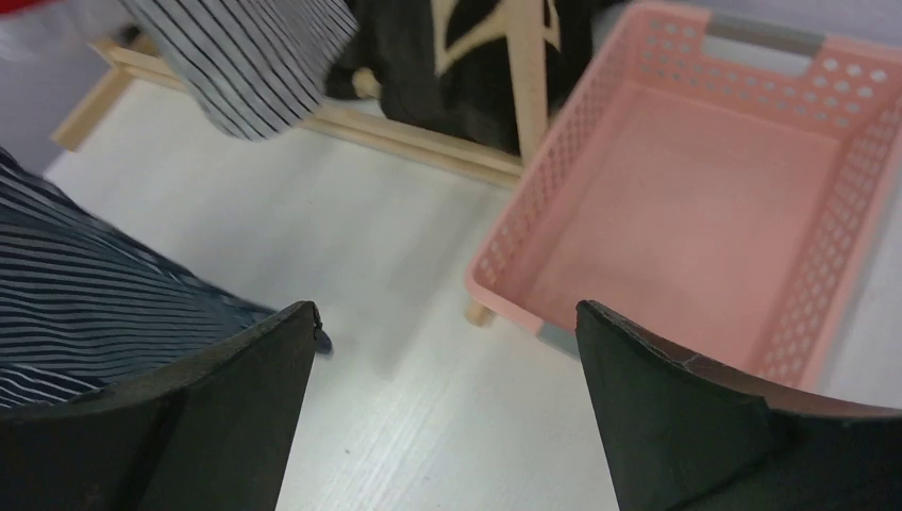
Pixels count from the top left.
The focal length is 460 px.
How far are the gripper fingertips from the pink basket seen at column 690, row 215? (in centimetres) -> approx 31.7 cm
